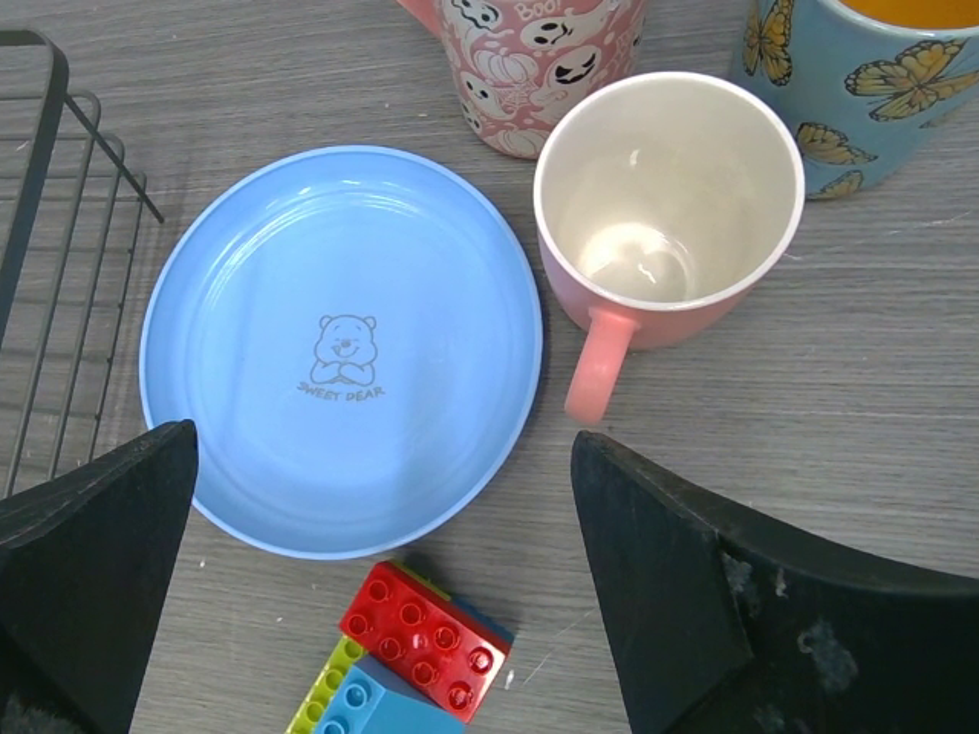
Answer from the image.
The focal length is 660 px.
If the fingertips moved straight toward the salmon mug at (670, 164) and could travel 450 mm, would they reach it?
A: Yes B: No
Answer: A: Yes
If only the gripper can move, must it move right to line up with the plate at (341, 335)?
A: Yes B: No
Answer: B: No
Going by the image alone, is the plate at (341, 335) on the right or the left of the pink handle at (611, 332)?
A: right B: left
Answer: B: left
